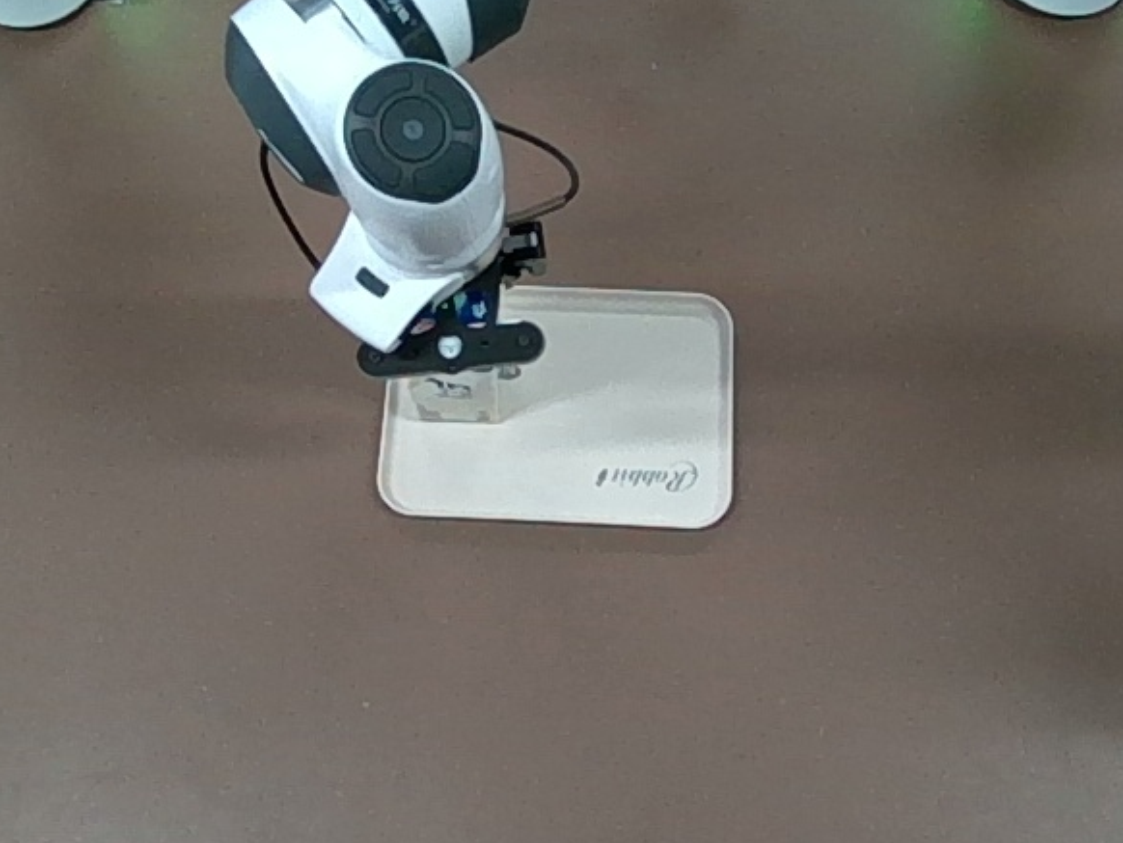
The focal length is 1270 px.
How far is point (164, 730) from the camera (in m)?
1.042
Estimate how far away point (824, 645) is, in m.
1.050
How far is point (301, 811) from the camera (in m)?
1.015
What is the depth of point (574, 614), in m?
1.065
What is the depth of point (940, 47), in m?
1.260
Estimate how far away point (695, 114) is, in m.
1.235
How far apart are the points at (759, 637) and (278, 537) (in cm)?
41.8
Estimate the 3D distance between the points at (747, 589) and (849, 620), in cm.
8.8
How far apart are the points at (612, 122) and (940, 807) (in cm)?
67.8
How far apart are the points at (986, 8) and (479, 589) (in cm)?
77.2
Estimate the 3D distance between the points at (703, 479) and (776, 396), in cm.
10.5
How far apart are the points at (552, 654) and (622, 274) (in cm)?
35.5
